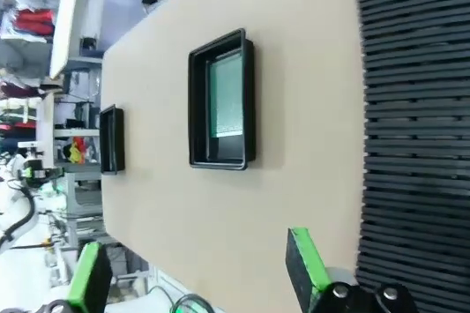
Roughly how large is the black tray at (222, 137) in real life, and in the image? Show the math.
True size ≈ 19.2 cm
Opposite edges: (222, 37), (222, 168)
Apparent size = 168 - 37 = 131 px
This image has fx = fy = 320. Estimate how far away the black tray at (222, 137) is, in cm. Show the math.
Distance = focal length * true size / apparent size = 320 * 19.2 / 131 = 46.9 cm
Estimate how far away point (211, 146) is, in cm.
51.0
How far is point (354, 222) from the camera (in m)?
0.310
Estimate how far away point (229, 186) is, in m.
0.477
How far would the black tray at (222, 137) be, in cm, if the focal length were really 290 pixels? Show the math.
Distance = focal length * true size / apparent size = 290 * 19.2 / 131 = 42.5 cm
